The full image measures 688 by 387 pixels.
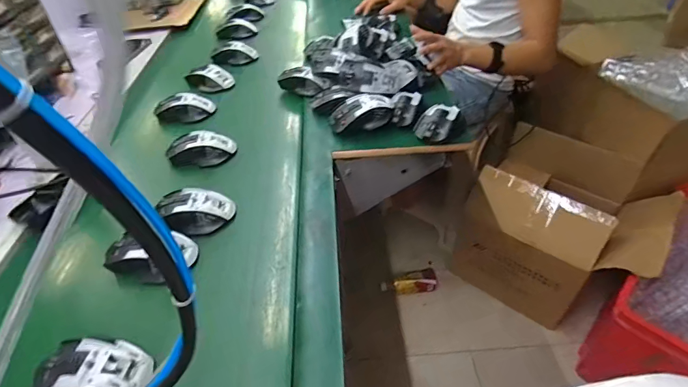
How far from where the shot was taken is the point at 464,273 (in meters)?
1.284

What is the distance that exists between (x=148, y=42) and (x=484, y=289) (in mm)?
1254

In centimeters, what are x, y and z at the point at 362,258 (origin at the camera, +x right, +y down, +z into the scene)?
(6.0, 21.1, 128.1)

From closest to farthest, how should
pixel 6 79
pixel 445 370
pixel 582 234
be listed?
pixel 6 79
pixel 582 234
pixel 445 370

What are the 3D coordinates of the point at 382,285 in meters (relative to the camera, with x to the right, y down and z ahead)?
(0.130, 0.307, 1.320)

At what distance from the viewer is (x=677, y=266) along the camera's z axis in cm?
100.0

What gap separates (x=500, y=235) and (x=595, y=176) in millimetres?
413

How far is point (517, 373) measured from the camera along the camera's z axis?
117.3 centimetres

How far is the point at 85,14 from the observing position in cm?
123.4

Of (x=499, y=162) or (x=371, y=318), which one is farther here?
(x=499, y=162)

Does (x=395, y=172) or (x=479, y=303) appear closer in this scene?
(x=395, y=172)

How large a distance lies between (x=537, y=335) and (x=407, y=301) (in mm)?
400

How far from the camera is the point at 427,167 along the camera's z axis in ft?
2.314

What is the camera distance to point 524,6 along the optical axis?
947 millimetres

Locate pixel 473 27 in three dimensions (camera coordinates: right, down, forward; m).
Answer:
(0.355, -0.455, 1.075)

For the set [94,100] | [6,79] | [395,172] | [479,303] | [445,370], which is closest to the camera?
[6,79]

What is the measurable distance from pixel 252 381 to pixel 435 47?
2.420ft

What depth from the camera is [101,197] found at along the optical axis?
133mm

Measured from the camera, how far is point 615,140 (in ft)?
3.713

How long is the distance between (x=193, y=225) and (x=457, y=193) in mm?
1001

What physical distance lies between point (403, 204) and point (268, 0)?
2.820ft

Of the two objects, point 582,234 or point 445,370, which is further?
point 445,370

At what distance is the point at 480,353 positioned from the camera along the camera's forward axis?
1.196 meters
